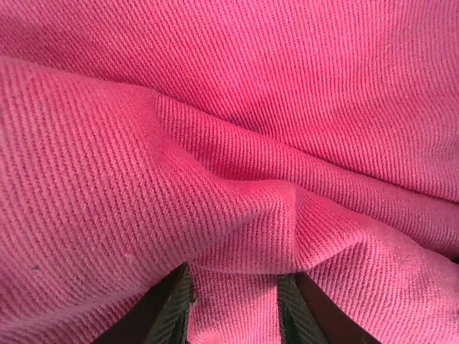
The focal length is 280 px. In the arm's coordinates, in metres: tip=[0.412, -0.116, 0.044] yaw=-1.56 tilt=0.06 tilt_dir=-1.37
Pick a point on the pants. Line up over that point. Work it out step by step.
Pants: at (237, 302)
Spot straight below the gripper: (233, 271)
Error right in the image ~ 0.001 m
Error up in the image ~ -0.005 m
Image right, in the arm's axes = (cos(yaw), sin(yaw)) = (cos(-1.56), sin(-1.56)) = (0.011, -1.000)
Image up, in the arm's axes = (-sin(yaw), cos(yaw)) = (1.000, 0.011)
Move = error right * image right + error up * image up = 0.001 * (0.011, -1.000) + (-0.005) * (1.000, 0.011) = (-0.005, -0.001) m
New position = tip + move = (0.412, -0.116) + (-0.005, -0.001) = (0.407, -0.117) m
Length of the move = sqrt((-0.005)**2 + (-0.001)**2) = 0.005 m
Lined up before the move (within 0.02 m)? 0.005 < 0.02, so yes
